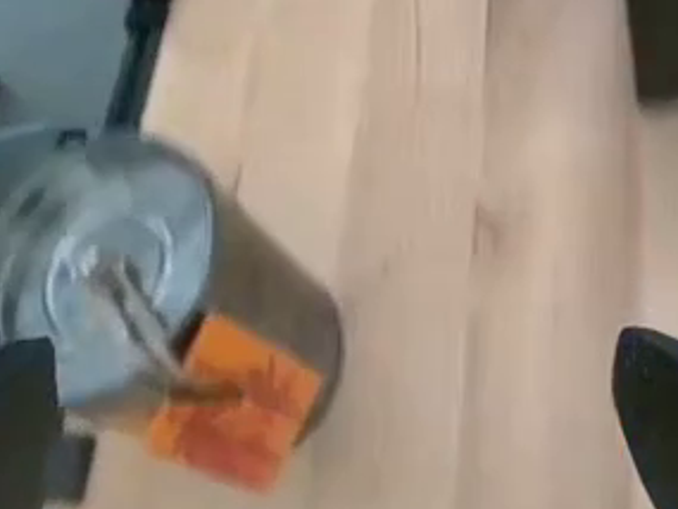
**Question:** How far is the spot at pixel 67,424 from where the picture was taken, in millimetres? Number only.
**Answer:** 280

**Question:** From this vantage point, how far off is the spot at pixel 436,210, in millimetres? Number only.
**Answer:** 268

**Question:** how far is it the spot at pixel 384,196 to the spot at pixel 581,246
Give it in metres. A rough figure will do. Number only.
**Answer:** 0.07

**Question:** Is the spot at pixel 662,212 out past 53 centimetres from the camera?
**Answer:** no

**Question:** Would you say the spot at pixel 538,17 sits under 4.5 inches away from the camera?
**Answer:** no

